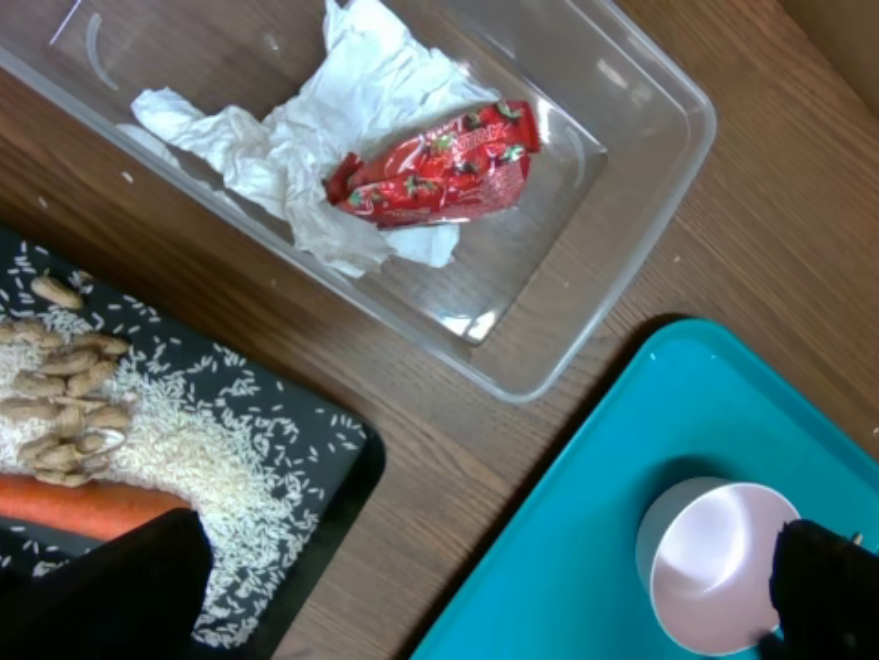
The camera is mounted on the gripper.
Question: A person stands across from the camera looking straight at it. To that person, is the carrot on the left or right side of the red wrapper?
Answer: right

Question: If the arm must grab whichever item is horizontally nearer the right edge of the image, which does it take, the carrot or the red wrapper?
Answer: the red wrapper

